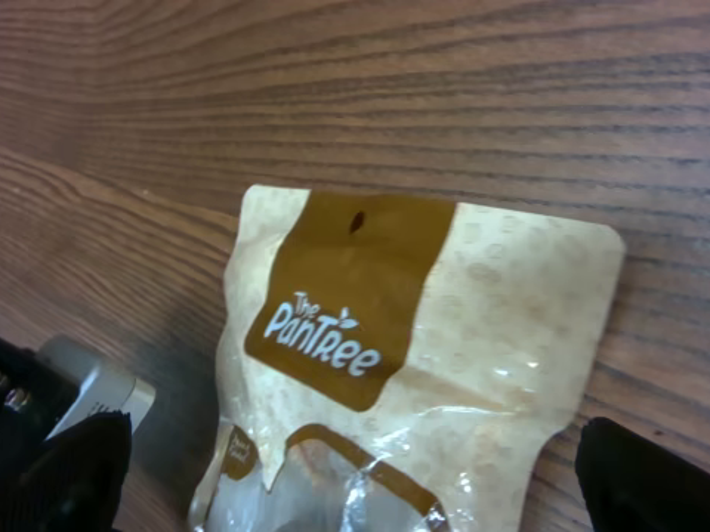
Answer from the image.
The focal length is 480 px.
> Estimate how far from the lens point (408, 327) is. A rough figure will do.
16 cm
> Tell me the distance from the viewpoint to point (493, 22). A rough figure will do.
17 cm
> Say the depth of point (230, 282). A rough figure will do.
21 cm
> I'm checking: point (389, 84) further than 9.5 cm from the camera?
Yes
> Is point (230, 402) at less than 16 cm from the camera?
No
